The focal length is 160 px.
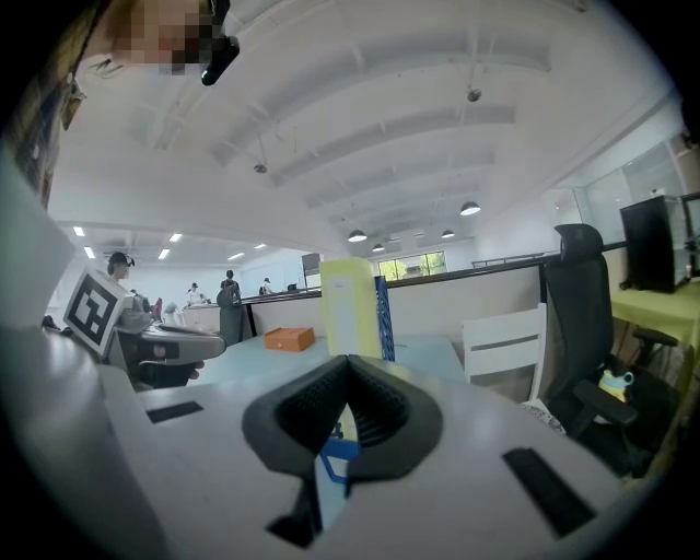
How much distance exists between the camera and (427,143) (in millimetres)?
2700

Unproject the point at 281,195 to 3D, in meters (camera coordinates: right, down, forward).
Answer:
(-1.841, -2.190, 3.963)

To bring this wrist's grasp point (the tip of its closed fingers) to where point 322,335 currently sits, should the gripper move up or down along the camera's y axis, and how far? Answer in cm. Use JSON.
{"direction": "down", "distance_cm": 28.9}

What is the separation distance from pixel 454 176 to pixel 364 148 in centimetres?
257.0

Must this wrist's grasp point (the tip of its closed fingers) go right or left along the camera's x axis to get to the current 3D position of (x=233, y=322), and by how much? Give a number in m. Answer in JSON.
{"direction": "left", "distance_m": 0.819}

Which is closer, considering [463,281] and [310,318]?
[463,281]

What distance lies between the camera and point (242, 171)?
2.62 m

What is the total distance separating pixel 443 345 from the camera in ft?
1.89

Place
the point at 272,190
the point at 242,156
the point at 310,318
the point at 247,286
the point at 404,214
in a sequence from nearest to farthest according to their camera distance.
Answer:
the point at 310,318, the point at 242,156, the point at 272,190, the point at 404,214, the point at 247,286

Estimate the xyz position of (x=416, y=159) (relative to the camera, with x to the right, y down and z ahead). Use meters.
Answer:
(1.504, -2.705, 3.162)

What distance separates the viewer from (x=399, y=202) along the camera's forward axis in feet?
15.89

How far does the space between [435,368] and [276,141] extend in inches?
139.13

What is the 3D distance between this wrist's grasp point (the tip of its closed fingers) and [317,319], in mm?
870

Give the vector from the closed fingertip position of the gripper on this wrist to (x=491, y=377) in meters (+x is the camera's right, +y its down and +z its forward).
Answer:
(0.567, 0.348, 0.366)

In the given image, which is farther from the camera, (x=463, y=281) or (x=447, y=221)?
(x=447, y=221)

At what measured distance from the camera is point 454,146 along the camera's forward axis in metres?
2.62

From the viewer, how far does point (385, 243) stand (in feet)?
21.16

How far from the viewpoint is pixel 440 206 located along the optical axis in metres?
4.87

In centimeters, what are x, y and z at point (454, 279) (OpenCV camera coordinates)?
(46.7, 1.1, 67.0)

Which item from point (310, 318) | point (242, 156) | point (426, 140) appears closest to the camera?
point (310, 318)

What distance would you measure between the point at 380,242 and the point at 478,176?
4067 mm

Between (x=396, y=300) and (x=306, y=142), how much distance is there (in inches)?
135.55

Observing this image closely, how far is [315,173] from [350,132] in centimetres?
134.8

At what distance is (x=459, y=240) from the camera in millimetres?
5413

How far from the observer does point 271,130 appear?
1956 millimetres

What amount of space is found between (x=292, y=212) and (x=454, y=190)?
15.843 feet
